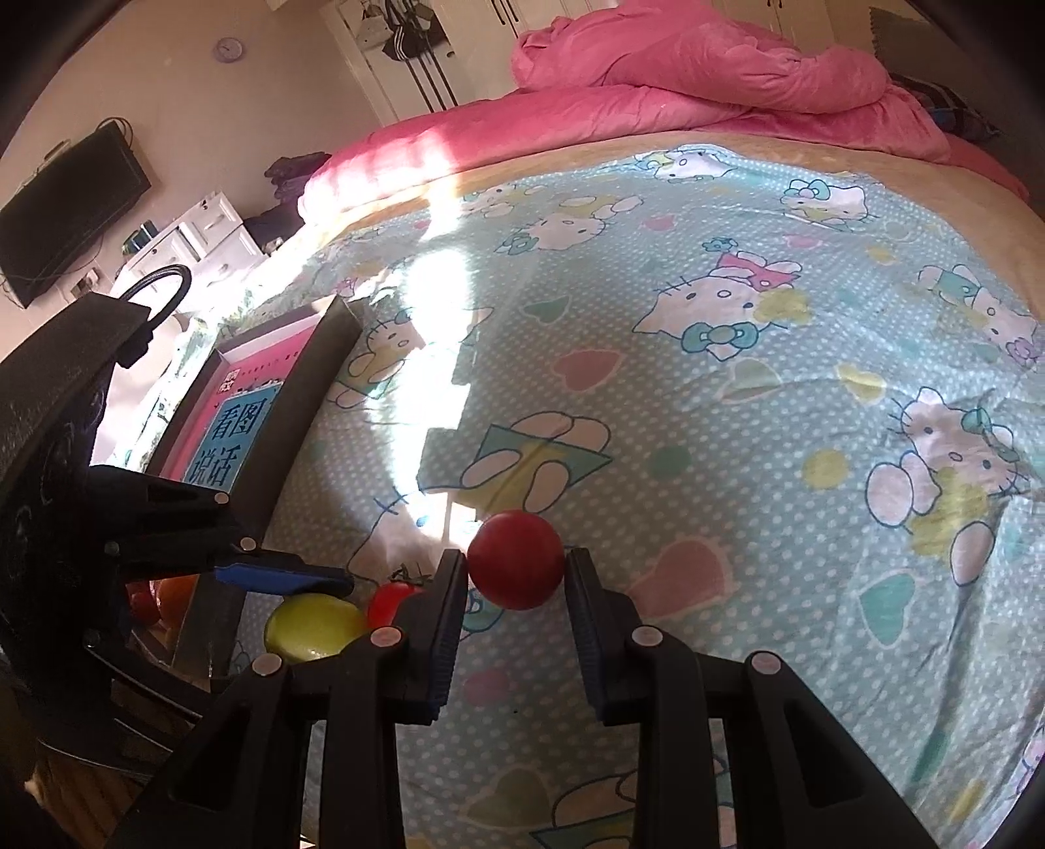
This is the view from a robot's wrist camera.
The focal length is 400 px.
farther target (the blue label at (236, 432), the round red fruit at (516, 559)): The blue label
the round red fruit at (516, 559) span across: 3 cm
